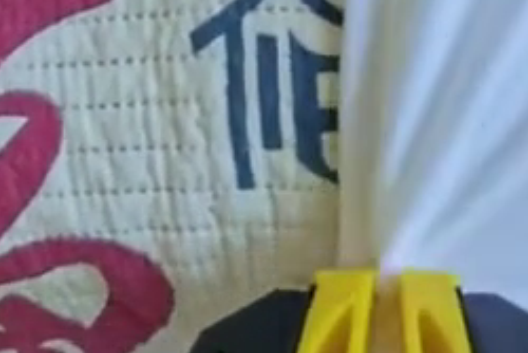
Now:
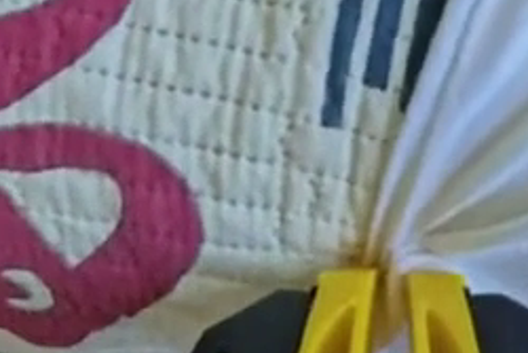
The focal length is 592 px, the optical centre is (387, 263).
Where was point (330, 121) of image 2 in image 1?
[245, 184]
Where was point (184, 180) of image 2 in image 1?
[146, 256]
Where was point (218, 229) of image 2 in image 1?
[181, 284]
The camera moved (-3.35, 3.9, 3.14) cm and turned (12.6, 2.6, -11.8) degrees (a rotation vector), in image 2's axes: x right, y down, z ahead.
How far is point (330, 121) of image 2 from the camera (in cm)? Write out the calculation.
Same point in image 1: (245, 184)
Lens distortion: small
Without the rotation = (245, 184) rotated by (-12.6, -2.6, 11.8) degrees = (224, 284)
Disparity in y = 284 - 121 = 163 px
Pixels from centre = 284 - 263 = 21 px
Depth = (focal length × move down - pixels from centre × move ahead) / disparity = (592 × 3.9 - 21 × 3.14) / 163 = (2308.8 - 65.94) / 163 = 2242.86 / 163 = 13.8 cm
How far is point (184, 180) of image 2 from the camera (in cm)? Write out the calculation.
Same point in image 1: (146, 256)
Lens distortion: too large to triangulate
Depth by eye ≈ 13.5 cm
